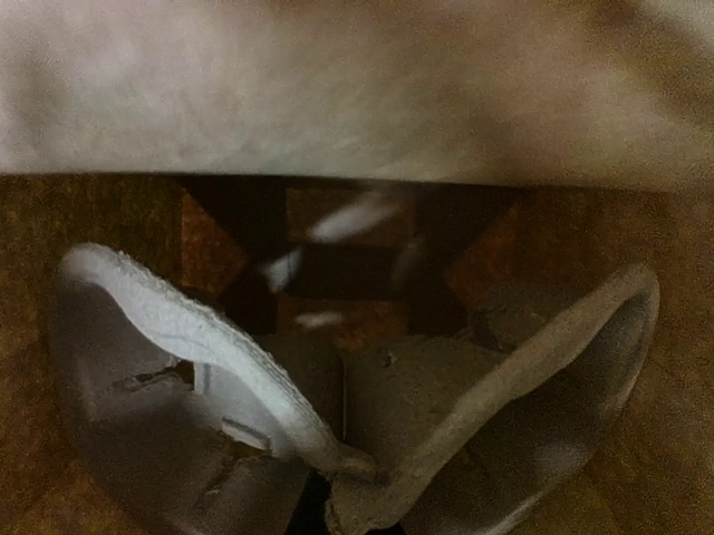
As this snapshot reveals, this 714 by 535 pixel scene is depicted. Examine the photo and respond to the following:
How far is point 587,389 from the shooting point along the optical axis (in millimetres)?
104

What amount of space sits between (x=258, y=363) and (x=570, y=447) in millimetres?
107

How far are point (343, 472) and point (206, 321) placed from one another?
3.7cm

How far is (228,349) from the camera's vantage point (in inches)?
2.47

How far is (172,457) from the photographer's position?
0.319 feet

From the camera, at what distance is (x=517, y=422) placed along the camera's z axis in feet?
0.38

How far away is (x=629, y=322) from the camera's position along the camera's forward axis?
90mm

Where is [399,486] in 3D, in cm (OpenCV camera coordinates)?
(0.9, 3.9, 6.0)

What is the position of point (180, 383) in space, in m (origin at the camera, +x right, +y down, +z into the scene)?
(-0.054, 0.037, 0.110)

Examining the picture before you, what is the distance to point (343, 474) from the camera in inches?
2.51

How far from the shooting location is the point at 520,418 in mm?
115

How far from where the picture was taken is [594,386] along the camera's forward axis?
0.10 m

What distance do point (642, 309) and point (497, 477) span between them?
0.223 ft
